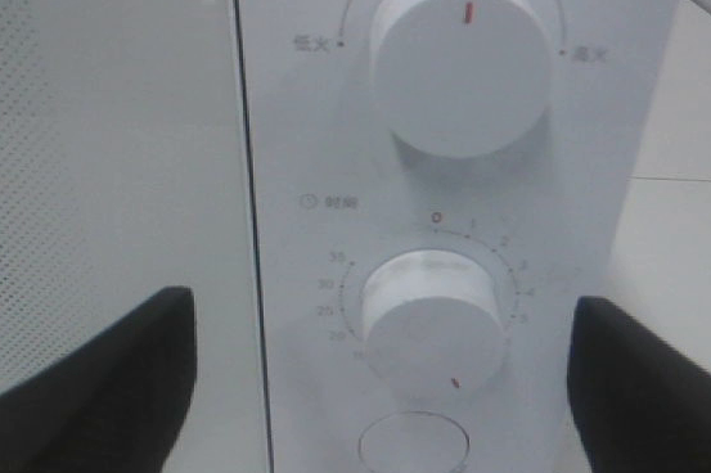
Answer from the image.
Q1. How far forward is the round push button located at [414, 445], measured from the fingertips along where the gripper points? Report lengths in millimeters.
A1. 61 millimeters.

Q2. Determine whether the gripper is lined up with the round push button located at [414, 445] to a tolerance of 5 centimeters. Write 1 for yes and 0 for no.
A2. 0

